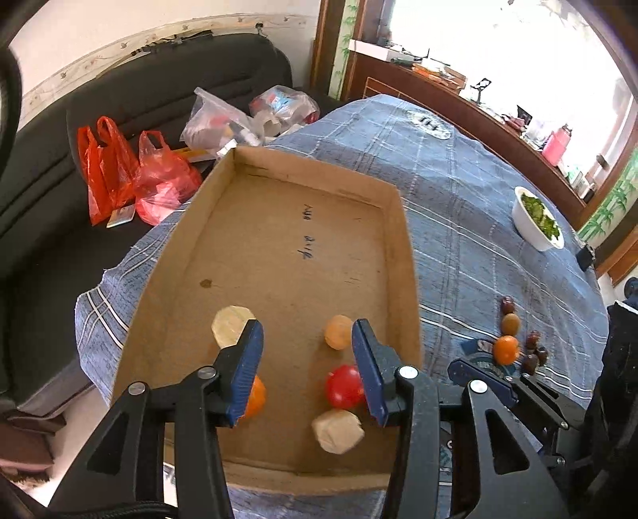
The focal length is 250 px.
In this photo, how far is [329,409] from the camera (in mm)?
160

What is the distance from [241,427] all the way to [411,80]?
43.60 inches

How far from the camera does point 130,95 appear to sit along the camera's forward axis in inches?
22.19

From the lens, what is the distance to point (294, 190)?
0.278 m

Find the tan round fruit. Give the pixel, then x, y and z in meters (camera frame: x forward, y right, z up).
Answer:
(337, 331), at (0.175, 0.023, -0.052)

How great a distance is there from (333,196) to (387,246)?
8.6 cm

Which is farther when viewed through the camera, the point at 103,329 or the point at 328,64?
the point at 328,64

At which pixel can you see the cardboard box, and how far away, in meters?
(406,255), 0.223 meters

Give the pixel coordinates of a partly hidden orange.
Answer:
[255, 397]

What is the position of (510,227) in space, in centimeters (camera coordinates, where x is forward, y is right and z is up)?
(33.5, 37.5, 6.2)

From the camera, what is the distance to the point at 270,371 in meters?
0.168

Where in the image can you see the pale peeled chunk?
(231, 325)

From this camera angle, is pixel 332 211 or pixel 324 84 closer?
pixel 332 211

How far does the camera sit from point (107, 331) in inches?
6.08

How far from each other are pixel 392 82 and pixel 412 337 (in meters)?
1.052

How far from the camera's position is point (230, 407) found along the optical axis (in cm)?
6.6

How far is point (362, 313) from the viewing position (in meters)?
0.210

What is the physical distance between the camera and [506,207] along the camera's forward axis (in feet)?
1.209

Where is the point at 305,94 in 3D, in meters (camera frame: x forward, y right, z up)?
(0.813, -0.005, 0.659)

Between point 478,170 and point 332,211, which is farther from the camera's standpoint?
point 478,170

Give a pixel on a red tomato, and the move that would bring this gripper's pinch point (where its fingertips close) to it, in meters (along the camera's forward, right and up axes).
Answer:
(345, 386), offset (0.018, 0.026, -0.049)

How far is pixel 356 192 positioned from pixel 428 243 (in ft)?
0.359
